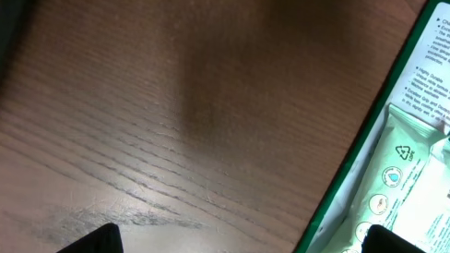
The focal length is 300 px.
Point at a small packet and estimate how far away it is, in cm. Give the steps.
Pixel: (425, 177)
Edges: (355, 196), (448, 248)
Size in the image = sqrt((448 - 355)**2 + (248 - 196)**2) = 107 px
True size ~ 7.2 cm
Depth = focal length * true size / size in the image = 300 * 7.2 / 107 = 20.2 cm
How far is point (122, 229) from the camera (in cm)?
20.1
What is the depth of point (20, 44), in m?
0.180
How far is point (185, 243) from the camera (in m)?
0.207
